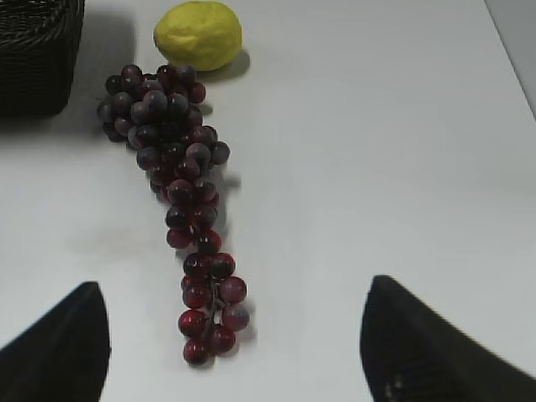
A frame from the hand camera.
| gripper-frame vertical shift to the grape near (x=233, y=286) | 12 centimetres down |
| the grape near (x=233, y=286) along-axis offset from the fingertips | 21 centimetres |
